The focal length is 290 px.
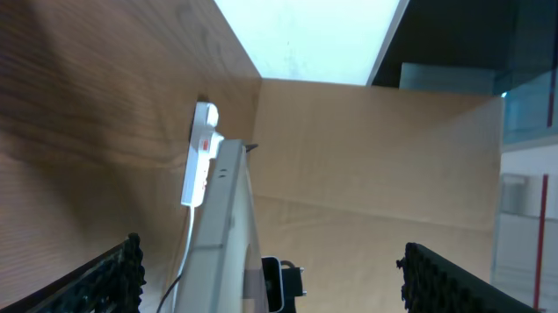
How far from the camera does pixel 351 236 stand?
88.5cm

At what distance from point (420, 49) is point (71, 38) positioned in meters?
0.842

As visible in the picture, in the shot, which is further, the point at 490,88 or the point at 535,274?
the point at 535,274

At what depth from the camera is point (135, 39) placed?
0.377 m

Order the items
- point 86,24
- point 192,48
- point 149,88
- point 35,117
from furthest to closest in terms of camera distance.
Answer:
point 192,48 → point 149,88 → point 86,24 → point 35,117

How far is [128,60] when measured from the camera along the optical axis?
0.370 m

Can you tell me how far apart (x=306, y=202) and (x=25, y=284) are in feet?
2.411

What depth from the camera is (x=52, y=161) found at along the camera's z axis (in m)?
0.285

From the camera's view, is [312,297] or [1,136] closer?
[1,136]

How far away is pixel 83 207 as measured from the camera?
1.082 feet

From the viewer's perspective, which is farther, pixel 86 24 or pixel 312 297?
pixel 312 297

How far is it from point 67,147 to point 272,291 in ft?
0.847

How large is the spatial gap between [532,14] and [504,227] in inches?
104.53

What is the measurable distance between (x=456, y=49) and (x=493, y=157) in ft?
1.097

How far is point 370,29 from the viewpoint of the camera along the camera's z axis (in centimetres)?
64.0

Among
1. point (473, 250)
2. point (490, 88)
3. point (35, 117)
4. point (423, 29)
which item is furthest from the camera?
point (490, 88)

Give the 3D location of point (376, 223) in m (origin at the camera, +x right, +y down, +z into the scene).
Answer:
(0.300, 0.206, 0.875)

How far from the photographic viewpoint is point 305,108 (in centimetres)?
97.4

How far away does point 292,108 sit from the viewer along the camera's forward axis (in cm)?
98.3

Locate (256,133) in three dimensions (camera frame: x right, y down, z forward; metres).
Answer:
(-0.080, -0.079, 0.996)

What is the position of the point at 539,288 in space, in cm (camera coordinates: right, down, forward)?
(229.4, 117.1, 248.0)

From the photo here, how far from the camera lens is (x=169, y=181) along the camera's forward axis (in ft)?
1.672

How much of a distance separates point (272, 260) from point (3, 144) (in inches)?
9.74
